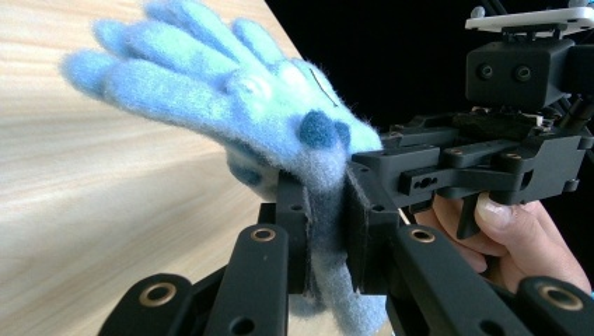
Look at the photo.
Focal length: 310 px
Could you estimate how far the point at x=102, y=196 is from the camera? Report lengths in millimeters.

187 millimeters

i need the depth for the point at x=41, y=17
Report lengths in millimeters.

213 millimeters

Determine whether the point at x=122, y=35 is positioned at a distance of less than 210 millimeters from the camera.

Yes

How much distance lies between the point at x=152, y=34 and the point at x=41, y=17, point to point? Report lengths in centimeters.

20.1 centimeters

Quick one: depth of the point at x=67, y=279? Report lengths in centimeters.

15.5 centimeters

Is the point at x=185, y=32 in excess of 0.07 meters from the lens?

Yes

